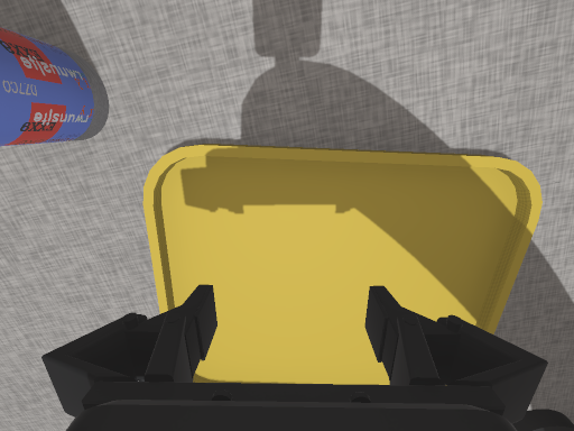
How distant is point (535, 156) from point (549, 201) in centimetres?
4.2

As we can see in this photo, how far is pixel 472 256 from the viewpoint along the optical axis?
8.46 inches

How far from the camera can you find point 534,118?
181mm

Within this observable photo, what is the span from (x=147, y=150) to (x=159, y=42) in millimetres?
72

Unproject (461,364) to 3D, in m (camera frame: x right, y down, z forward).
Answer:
(0.059, 0.050, 0.086)

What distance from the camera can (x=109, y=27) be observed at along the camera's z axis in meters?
0.164

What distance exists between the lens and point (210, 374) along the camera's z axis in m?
0.261

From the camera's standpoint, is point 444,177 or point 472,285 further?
point 472,285

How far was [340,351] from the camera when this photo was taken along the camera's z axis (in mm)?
250

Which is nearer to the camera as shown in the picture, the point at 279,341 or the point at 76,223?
the point at 76,223

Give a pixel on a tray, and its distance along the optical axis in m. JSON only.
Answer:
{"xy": [330, 248], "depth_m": 0.213}

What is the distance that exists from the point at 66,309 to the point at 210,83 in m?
0.244

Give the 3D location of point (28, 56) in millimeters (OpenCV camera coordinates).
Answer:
(-128, -79, 126)

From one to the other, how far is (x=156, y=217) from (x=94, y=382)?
0.140m

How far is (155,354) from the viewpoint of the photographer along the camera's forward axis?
0.074 metres

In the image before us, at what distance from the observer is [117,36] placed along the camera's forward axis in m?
0.166

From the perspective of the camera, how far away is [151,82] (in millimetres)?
175
